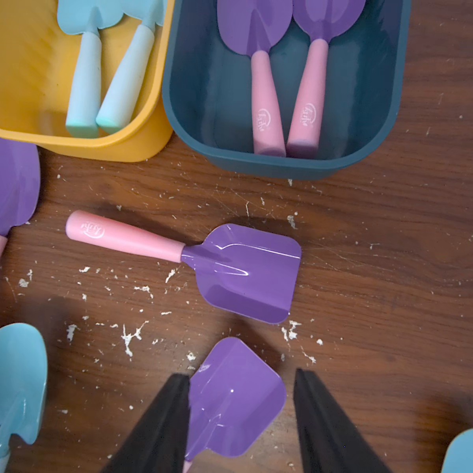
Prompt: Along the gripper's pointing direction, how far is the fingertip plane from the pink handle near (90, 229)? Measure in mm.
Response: Approximately 149 millimetres.

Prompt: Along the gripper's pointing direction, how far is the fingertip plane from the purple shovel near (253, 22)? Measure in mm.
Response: Approximately 248 millimetres.

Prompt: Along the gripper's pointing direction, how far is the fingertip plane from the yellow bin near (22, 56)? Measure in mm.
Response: Approximately 233 millimetres.

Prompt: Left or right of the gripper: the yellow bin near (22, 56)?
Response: Left.

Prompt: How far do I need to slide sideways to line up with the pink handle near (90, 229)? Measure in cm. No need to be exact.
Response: 12 centimetres left.

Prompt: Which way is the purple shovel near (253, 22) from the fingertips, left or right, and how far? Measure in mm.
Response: 20 millimetres right.

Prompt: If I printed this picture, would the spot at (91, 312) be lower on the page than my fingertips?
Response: No.

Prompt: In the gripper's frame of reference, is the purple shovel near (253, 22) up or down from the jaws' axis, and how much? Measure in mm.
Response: 146 millimetres up.

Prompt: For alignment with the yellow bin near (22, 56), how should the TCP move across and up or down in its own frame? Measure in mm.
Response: 200 millimetres left, then 119 millimetres up.

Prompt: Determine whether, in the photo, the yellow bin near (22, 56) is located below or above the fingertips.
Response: Above.

